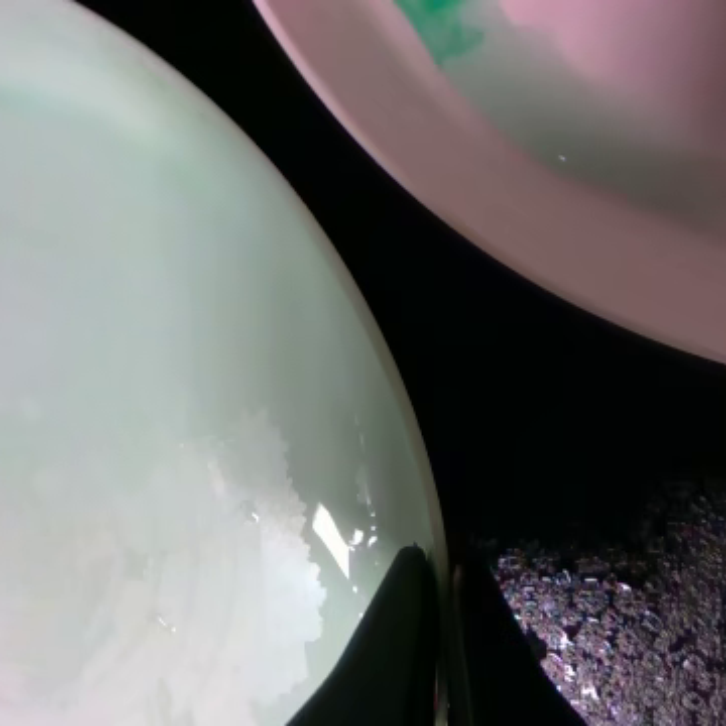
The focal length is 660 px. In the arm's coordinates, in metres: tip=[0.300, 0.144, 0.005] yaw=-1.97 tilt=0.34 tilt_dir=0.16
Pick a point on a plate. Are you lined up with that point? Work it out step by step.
Plate: at (122, 482)
Going straight down, the gripper lands at: (450, 540)
Offset right in the image ≈ -0.059 m
Offset up in the image ≈ 0.009 m
Image right, in the arm's axes = (cos(yaw), sin(yaw)) = (cos(-1.97), sin(-1.97)) = (-0.389, -0.921)
Image up, in the arm's axes = (-sin(yaw), cos(yaw)) = (0.921, -0.389)
Move = offset right × image right + offset up × image up = -0.059 × (-0.389, -0.921) + 0.009 × (0.921, -0.389) = (0.031, 0.051) m
Target = tip + move = (0.300, 0.144) + (0.031, 0.051) = (0.331, 0.195) m
Length of the move = √(0.031² + 0.051²) = 0.060 m
Lined up (within 0.02 m)? 0.060 ≥ 0.02, so no
